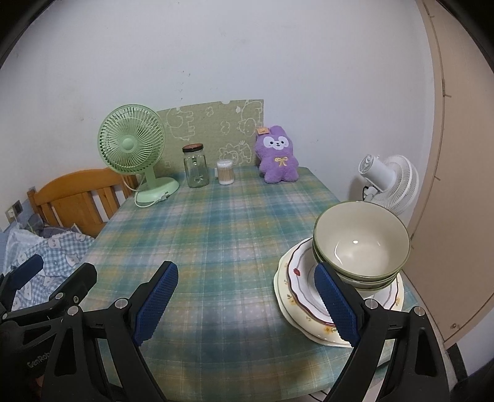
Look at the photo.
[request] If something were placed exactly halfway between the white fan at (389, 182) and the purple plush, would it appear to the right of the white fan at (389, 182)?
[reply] No.
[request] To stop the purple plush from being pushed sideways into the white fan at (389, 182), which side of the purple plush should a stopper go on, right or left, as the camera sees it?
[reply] Right.
